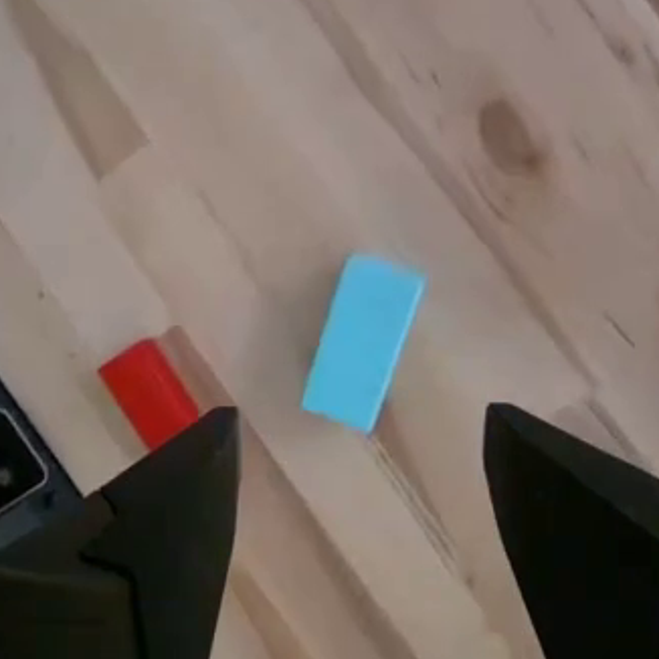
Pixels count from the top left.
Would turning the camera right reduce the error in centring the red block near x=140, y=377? No.
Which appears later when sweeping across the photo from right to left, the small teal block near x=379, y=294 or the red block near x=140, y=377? The red block.
